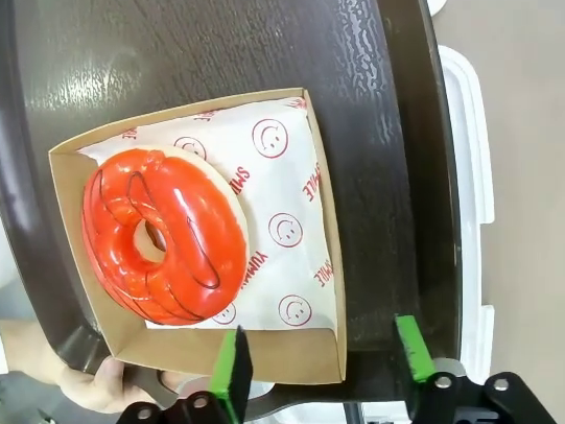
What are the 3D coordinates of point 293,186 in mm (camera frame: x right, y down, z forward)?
(5, -11, 161)

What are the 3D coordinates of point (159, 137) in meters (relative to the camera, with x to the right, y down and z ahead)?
(-0.055, -0.034, 0.161)

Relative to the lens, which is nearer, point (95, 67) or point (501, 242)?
point (95, 67)

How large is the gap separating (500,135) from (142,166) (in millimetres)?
343

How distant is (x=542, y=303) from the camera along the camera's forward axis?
1.217ft

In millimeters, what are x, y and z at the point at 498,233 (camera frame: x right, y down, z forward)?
(236, 21, 366)

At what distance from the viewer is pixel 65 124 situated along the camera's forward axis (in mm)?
212

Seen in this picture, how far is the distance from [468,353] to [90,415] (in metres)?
2.916

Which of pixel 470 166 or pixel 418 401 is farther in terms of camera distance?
pixel 470 166

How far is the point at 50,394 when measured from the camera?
245.7 cm

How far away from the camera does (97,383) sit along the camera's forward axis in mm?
221

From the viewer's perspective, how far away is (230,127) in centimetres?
15.4

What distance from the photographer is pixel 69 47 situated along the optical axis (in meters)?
0.196

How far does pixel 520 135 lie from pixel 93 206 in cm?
38.2

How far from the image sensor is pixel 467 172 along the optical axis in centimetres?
34.8

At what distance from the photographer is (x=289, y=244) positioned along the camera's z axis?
17.0 cm

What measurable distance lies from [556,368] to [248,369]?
492mm

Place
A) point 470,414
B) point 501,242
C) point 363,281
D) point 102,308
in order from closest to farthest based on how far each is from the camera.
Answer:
point 470,414 < point 363,281 < point 102,308 < point 501,242

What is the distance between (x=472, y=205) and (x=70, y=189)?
351mm

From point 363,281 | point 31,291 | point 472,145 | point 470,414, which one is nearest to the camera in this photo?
point 470,414

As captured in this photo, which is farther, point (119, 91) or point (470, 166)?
point (470, 166)

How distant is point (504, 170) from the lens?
0.347 meters

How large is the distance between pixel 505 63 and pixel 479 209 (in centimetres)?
15.4
